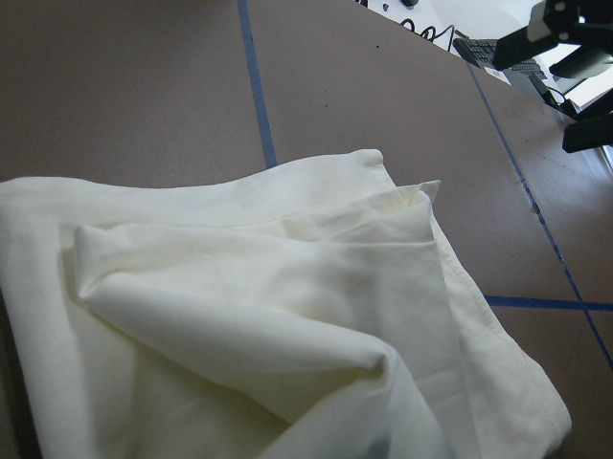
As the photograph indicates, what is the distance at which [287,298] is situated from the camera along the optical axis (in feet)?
0.893

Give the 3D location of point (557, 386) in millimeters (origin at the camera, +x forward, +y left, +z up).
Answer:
(401, -227, -140)

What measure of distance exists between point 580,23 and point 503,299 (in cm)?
25.4

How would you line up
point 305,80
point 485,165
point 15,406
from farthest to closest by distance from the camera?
point 485,165, point 305,80, point 15,406

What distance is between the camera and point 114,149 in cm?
26.4

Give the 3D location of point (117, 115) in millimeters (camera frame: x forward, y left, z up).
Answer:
(277, 118, 73)

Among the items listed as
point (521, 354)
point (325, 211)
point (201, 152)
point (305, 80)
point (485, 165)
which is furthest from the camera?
point (485, 165)

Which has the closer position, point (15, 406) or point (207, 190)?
point (15, 406)

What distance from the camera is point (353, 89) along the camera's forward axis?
1.509ft

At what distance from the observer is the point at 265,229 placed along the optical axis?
286 millimetres

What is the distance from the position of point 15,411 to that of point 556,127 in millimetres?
883

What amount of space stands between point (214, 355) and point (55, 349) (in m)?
0.065

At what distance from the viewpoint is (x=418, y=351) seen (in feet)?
1.038

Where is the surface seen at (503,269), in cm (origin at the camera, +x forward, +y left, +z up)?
(45.0, -19.8, -3.8)

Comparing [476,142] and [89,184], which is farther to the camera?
[476,142]

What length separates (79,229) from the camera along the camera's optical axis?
20.6cm

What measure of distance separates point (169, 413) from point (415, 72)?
508mm

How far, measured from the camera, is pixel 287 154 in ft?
1.150

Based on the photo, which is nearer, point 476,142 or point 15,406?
point 15,406

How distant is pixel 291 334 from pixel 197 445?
6.7cm

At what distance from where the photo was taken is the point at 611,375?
467 millimetres

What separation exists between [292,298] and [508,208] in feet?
1.172

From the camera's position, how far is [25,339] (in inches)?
7.16
